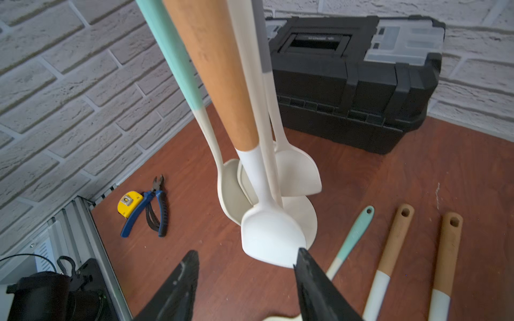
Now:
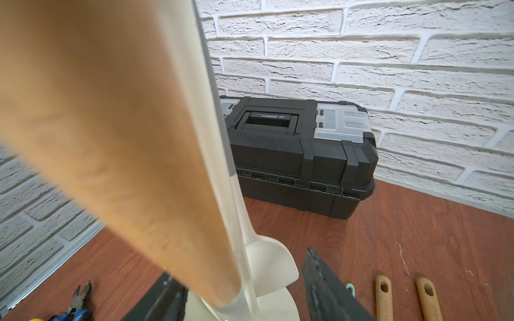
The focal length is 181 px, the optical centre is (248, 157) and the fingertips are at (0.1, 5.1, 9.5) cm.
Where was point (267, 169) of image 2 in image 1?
[306, 97]
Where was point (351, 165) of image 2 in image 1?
[400, 91]
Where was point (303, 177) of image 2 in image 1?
[342, 105]
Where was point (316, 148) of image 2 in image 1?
[362, 72]
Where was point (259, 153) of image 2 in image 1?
[299, 77]
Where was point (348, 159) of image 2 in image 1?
[398, 84]
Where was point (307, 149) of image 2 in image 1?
[352, 74]
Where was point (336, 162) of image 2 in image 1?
[382, 88]
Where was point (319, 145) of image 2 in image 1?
[367, 69]
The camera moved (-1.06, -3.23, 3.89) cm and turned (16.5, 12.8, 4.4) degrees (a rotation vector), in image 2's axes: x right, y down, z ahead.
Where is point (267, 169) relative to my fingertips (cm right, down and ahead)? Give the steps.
In image 1: (306, 97)
Lens distortion: small, but non-square pixels can throw off triangulation
Depth by eye: about 36.1 cm
Right of the camera: about 3.8 cm
Down from the camera: about 2.2 cm
Offset = (right, down, depth) - fingertips = (3.8, 2.2, 36.1) - (0.1, 5.1, 9.5) = (3.7, -2.9, 26.6) cm
If I closed now, would that point be between the fingertips? no
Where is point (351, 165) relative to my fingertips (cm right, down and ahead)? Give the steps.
In image 1: (400, 91)
Lens distortion: small, but non-square pixels can throw off triangulation
Depth by eye: about 29.4 cm
Right of the camera: about 16.9 cm
Down from the camera: about 1.1 cm
Offset = (right, down, depth) - fingertips = (16.9, 1.1, 29.4) - (0.1, 5.1, 9.5) = (16.8, -4.0, 19.9) cm
If I closed now, would that point be between the fingertips? no
